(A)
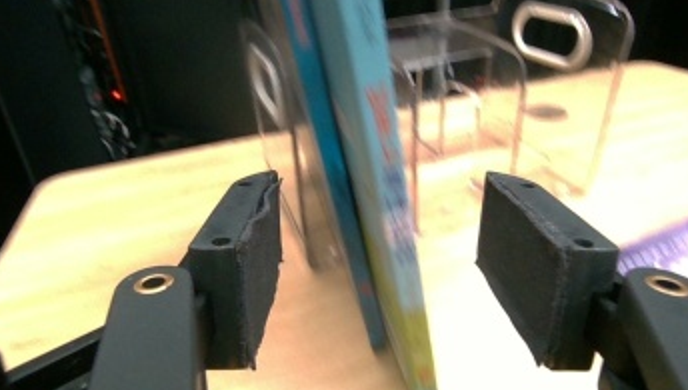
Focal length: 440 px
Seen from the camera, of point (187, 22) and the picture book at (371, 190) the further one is point (187, 22).
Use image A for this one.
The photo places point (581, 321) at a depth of 7 cm.
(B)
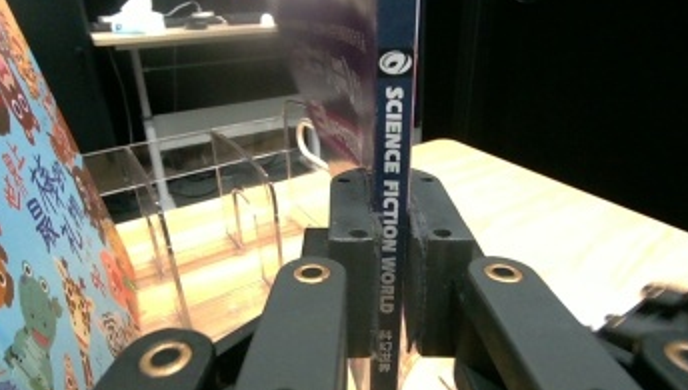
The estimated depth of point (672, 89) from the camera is 114 cm.
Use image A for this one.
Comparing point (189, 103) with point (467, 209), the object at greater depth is point (189, 103).
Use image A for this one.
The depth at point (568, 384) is 22 cm.
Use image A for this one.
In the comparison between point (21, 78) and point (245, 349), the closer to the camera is point (245, 349).
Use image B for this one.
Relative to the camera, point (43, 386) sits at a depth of 16 cm.
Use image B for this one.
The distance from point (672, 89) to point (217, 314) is 130 cm.
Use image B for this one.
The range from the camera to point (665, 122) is 118 cm.
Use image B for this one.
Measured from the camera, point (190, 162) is 42 cm away.
